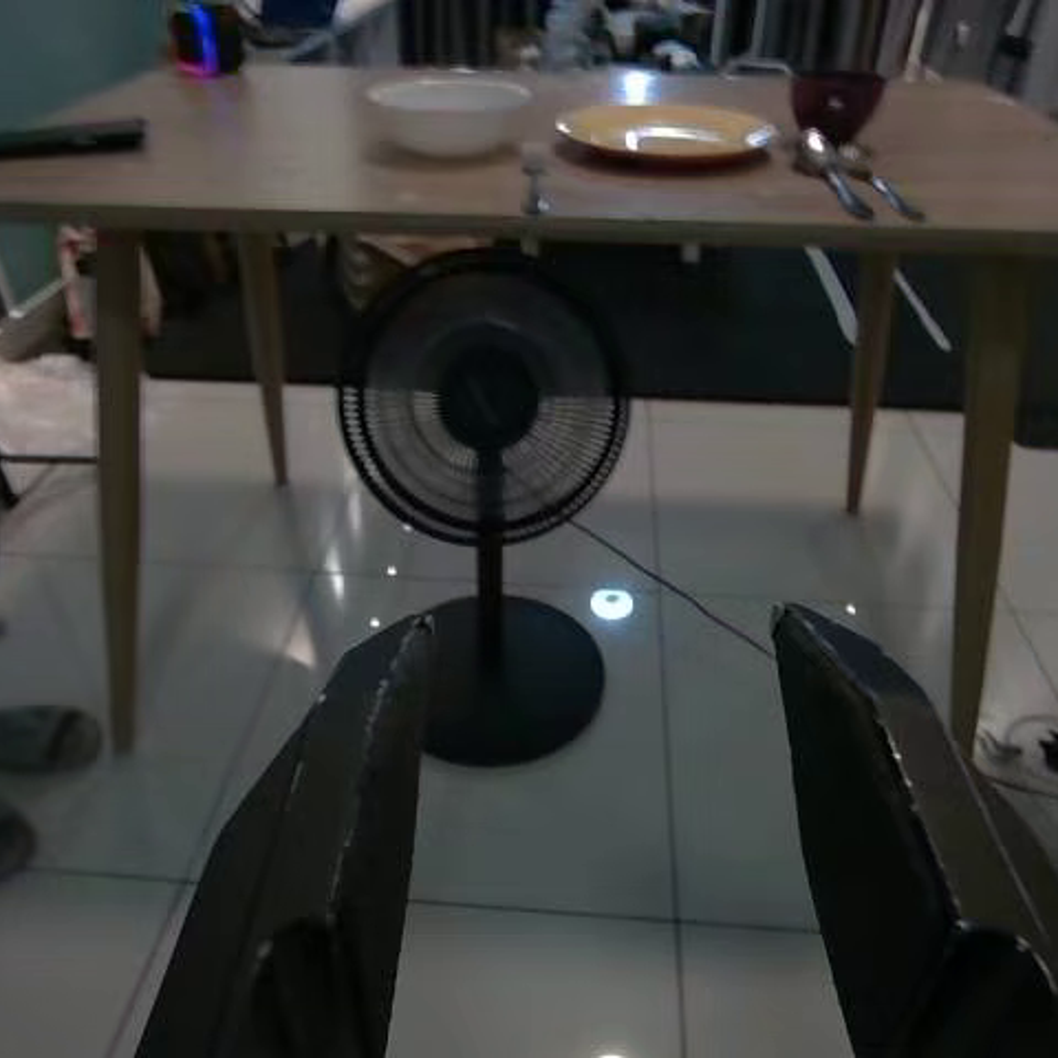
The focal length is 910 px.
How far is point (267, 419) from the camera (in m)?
1.606
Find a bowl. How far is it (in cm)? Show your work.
Location: (459, 115)
Edge pixels: (380, 116), (519, 116)
Size in pixels = 519 − 380 = 139 px
True size ≈ 12.4 cm
Depth = focal length × true size ÷ size in pixels = 910 × 12.4 ÷ 139 = 81.2 cm
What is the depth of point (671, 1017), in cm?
87.3
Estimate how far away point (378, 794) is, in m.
0.080
